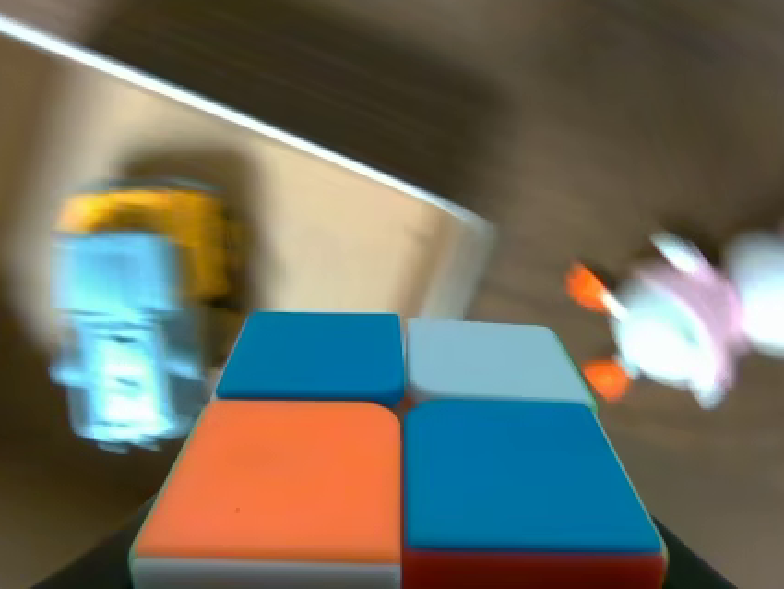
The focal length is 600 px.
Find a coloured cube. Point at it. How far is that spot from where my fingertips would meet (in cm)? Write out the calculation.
Where the fingertips would meet: at (397, 503), depth ≈ 9.5 cm
Coloured cube: at (534, 543), depth ≈ 5.3 cm
Forward = object depth - fingertip depth = 5.3 - 9.5 = -4.2 cm
Right of the fingertips ≈ 1.2 cm
Down from the fingertips ≈ -1.2 cm
Total distance = sqrt(forward^2 + right^2 + down^2) = sqrt((-4.2)^2 + 1.2^2 + (-1.2)^2) = 4.5 cm
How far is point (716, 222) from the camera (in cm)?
30.2
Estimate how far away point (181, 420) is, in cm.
23.1
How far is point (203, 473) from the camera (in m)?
0.06
